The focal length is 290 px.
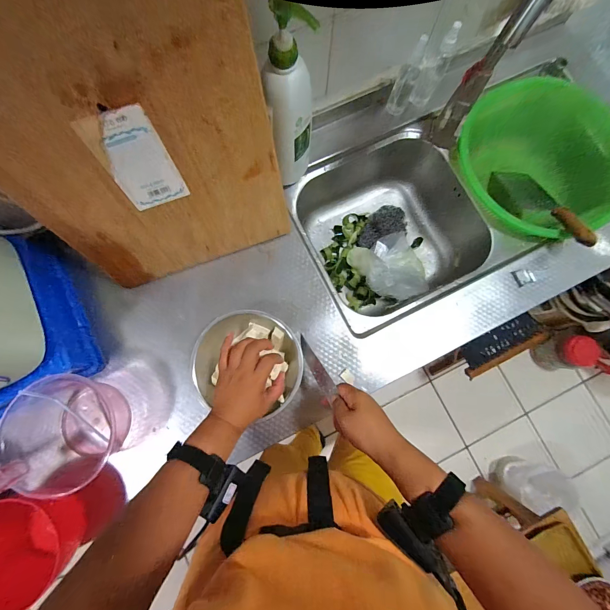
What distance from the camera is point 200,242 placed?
1.737ft

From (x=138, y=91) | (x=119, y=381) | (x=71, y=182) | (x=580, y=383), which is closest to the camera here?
(x=138, y=91)

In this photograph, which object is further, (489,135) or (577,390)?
(577,390)

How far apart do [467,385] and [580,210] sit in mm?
779

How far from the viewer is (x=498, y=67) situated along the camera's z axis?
745 mm

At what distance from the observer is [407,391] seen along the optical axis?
4.137 ft

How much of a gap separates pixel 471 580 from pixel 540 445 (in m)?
1.22

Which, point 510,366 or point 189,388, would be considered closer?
point 189,388

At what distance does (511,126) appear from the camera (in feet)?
2.17

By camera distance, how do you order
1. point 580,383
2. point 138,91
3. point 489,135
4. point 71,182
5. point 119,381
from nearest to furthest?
point 138,91
point 71,182
point 119,381
point 489,135
point 580,383

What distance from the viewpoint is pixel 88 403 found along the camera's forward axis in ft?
1.72

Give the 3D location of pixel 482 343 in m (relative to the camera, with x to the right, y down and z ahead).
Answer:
(0.593, 0.130, 0.984)

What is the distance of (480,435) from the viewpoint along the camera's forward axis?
1.20 m

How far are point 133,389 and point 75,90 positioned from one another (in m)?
0.45

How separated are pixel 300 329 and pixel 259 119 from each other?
338 mm

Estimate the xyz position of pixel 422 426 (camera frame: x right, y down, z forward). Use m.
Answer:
(0.517, 0.535, 1.296)

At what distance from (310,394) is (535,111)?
2.526ft

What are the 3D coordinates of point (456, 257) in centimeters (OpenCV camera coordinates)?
(38.1, -12.1, 74.1)

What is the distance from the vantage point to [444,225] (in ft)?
2.44

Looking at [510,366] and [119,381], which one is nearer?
[119,381]

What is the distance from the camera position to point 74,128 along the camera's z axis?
1.068 feet

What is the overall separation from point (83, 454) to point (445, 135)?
2.901 ft

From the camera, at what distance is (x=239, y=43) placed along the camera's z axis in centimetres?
31.3
